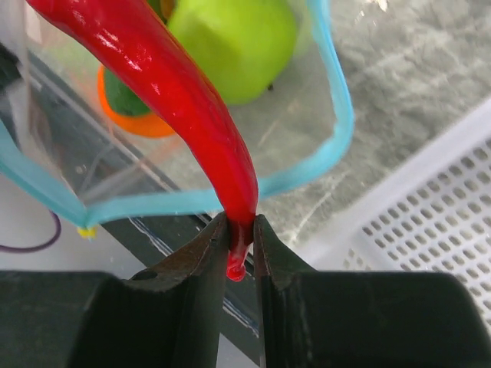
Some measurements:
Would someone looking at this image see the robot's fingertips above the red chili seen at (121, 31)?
No
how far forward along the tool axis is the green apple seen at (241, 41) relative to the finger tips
7.9 cm
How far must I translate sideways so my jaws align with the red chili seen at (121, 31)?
Left 3.1 cm
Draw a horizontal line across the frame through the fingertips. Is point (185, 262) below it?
Yes
